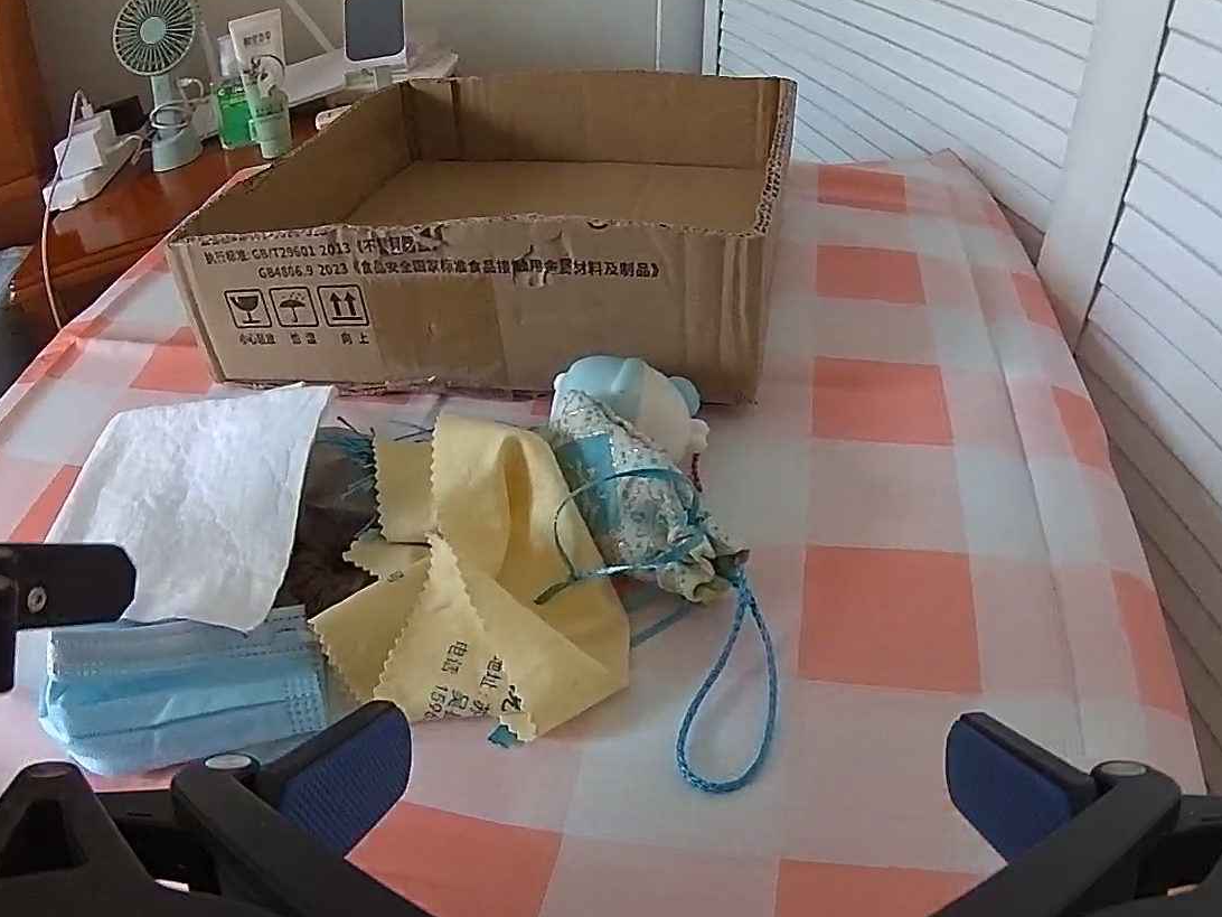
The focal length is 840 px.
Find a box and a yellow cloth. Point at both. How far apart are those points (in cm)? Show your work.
Box: at (470, 231), depth ≈ 28.0 cm
Yellow cloth: at (451, 630), depth ≈ 23.4 cm
Difference across the image ≈ 13.6 cm
Depth difference = 28.0 − 23.4 = 4.6 cm
Total distance = √(difference across the image² + depth difference²) = √(13.6² + 4.6²) = 14.4 cm
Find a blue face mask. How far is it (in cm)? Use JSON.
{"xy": [134, 695], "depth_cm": 19.5}
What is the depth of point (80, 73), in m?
0.760
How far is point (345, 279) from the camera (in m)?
0.300
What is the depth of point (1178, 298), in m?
0.354
